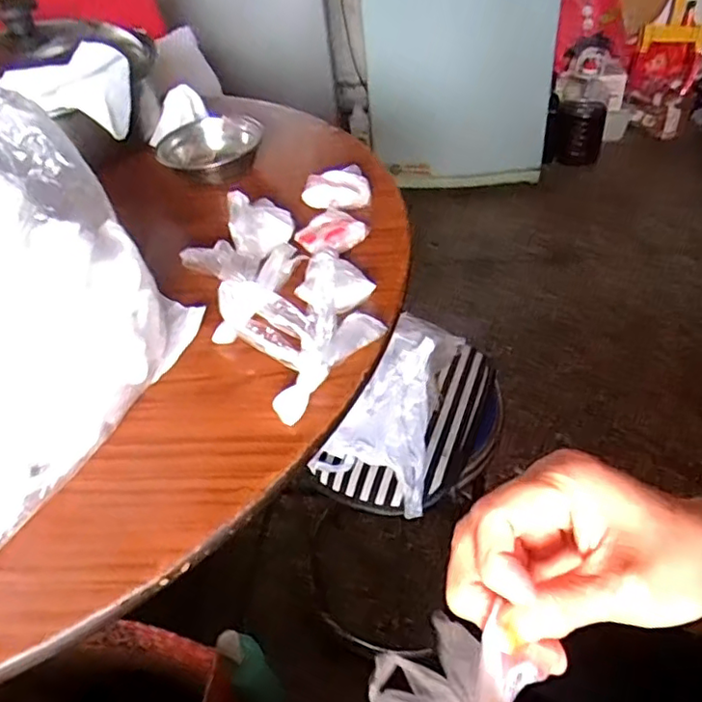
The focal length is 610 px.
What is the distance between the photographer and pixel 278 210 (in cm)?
60.5

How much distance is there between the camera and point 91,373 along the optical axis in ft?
1.41

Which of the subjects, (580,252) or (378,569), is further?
(580,252)

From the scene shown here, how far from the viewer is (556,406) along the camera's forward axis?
4.588 feet

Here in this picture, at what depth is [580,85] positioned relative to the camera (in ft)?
6.97

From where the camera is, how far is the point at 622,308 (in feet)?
5.33

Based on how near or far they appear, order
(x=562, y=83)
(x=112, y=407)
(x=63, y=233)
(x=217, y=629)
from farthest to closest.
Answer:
(x=562, y=83) > (x=217, y=629) > (x=112, y=407) > (x=63, y=233)

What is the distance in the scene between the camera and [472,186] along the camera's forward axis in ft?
6.52

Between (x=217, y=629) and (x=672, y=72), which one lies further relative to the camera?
(x=672, y=72)

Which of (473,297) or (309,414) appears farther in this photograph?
(473,297)

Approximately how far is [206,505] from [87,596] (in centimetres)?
8.4

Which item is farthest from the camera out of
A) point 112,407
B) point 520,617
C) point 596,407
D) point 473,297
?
point 473,297

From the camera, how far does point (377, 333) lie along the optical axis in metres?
0.48

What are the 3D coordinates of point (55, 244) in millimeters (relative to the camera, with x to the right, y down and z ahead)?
(-192, -69, 395)

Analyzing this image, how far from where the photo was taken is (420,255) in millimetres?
1835

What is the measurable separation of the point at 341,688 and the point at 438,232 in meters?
1.33

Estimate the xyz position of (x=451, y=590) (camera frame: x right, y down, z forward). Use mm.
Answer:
(45, 107, 271)

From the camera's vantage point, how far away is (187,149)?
69.5 cm

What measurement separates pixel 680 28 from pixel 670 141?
14.78 inches

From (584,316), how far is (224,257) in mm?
1286

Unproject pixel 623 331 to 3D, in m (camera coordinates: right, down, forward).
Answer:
(0.694, -0.050, 1.549)

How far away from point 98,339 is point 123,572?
16.0 cm

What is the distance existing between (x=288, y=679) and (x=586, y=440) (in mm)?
797
